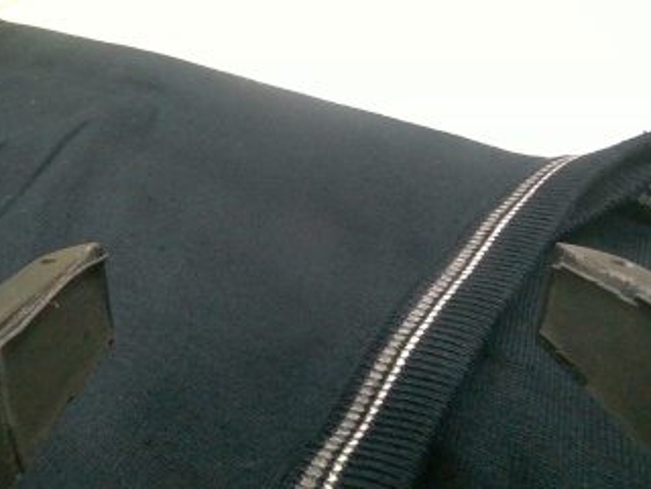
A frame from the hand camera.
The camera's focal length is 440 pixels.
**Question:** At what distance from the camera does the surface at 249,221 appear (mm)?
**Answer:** Around 177mm

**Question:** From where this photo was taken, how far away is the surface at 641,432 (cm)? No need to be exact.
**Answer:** Around 8cm

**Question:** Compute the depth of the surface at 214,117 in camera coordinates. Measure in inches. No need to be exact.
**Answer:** Around 9in

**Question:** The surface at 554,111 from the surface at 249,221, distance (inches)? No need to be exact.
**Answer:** Around 7in

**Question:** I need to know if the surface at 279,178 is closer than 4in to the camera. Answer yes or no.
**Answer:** No

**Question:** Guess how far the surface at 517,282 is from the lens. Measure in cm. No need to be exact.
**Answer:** Around 14cm

